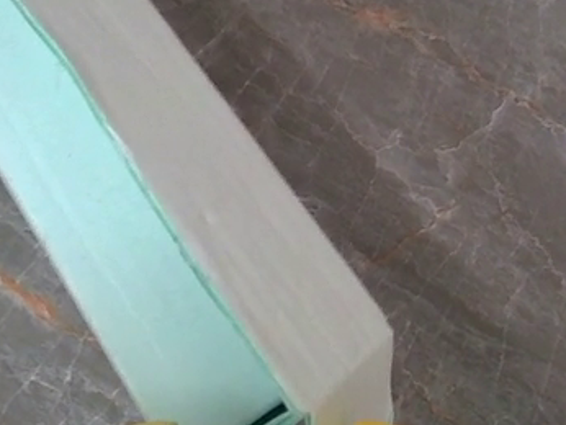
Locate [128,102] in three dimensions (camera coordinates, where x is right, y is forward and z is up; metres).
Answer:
(-0.028, 0.114, 0.020)

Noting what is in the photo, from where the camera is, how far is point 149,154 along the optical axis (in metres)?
0.110

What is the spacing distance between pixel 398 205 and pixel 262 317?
143 mm

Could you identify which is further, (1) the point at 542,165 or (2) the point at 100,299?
(1) the point at 542,165

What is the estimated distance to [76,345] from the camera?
0.663 ft

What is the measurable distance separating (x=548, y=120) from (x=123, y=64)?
0.634ft

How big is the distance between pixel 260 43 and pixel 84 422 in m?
0.150

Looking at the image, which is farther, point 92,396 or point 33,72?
point 92,396

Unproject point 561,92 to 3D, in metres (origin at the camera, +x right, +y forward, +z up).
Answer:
(0.113, 0.261, 0.049)

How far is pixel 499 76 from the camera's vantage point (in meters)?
0.259

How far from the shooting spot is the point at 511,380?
22.0cm

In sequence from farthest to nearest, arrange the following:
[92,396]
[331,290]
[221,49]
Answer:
[221,49] > [92,396] > [331,290]

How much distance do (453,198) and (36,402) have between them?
15.9 centimetres

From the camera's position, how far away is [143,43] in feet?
0.400

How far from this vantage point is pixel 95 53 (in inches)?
4.62

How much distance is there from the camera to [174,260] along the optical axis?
0.107 meters

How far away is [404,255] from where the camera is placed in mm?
229

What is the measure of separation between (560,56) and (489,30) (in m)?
0.031

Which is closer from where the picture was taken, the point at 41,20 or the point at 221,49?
the point at 41,20

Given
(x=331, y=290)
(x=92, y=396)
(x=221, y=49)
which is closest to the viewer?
(x=331, y=290)

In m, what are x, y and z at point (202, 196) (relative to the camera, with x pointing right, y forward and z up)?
(-0.014, 0.107, 0.003)

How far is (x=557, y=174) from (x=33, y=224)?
0.669 feet

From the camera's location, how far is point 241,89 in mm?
240
